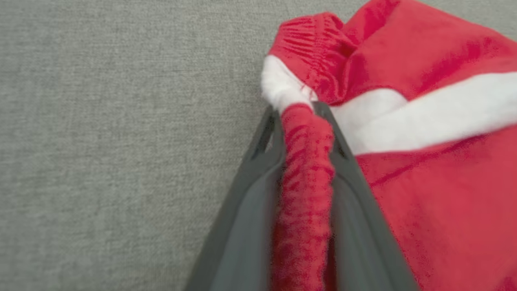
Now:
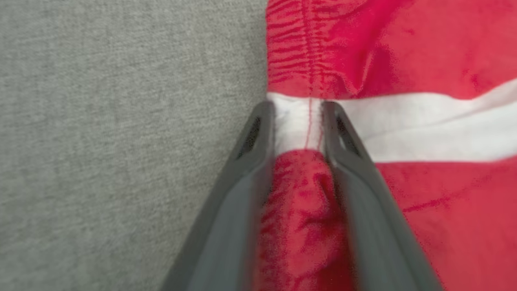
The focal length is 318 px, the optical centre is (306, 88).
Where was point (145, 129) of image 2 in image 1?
[176, 116]
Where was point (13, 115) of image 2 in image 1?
[76, 93]
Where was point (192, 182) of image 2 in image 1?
[207, 162]
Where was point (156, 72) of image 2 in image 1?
[192, 78]
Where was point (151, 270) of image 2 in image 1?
[158, 229]
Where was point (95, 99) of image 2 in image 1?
[141, 90]
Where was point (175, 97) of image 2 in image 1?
[204, 97]
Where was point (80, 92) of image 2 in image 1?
[131, 84]
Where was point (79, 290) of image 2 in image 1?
[93, 235]
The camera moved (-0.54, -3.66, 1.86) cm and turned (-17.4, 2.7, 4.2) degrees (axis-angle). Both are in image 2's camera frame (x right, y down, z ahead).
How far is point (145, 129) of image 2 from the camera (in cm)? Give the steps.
Match in image 1: (176, 116)
Lens distortion: small
Without the rotation = (176, 116) rotated by (17.4, -2.7, -4.2) degrees = (155, 28)
Disparity in y = 28 − 129 = -101 px
Pixels from centre = 28 − 88 = -60 px
Depth = (focal length × move down − pixels from centre × move ahead) ÷ disparity = (318 × (-3.66) − (-60) × 1.86) ÷ (-101) = (-1163.88 − (-111.6)) ÷ (-101) = -1052.28 ÷ (-101) = 10.4 cm
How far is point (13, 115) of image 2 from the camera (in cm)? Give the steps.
Match in image 1: (76, 93)
Lens distortion: too large to triangulate
Estimated depth ≈ 9.8 cm
